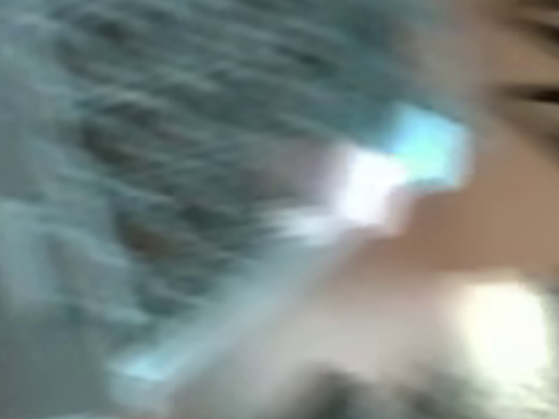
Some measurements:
How far back from the lens is the spot at pixel [458, 52] (mm)?
Answer: around 963 millimetres
How far back from the lens is the spot at pixel [194, 95] (mm)?
Answer: around 595 millimetres
How far back from the lens is the spot at pixel [194, 414] (mm)?
Answer: around 577 millimetres
How far back from the lens is the spot at pixel [305, 127] (mm)?
Answer: around 700 millimetres
How far back from the lens is the spot at pixel [143, 339] (mm)?
Answer: around 518 millimetres
How far back from the lens is the spot at pixel [468, 275] (mm)?
Answer: around 1019 millimetres
